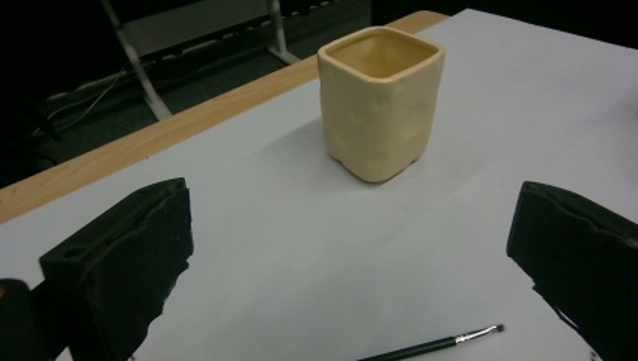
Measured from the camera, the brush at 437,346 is 20.9 centimeters away.
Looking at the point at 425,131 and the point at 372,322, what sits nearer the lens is the point at 372,322.
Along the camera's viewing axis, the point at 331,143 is 32.1 centimeters out.
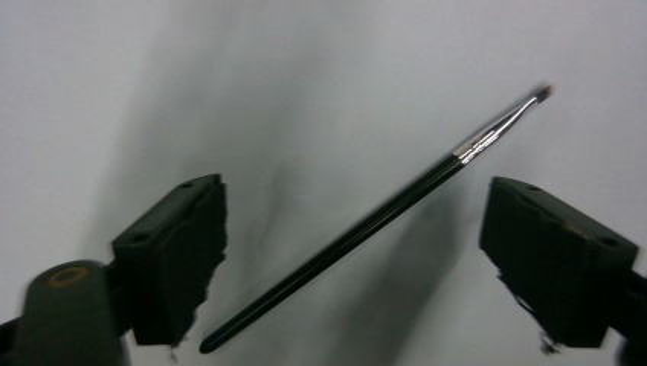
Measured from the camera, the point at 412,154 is 11.3 centimeters away.
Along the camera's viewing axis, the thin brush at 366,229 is 11.5 centimeters out.
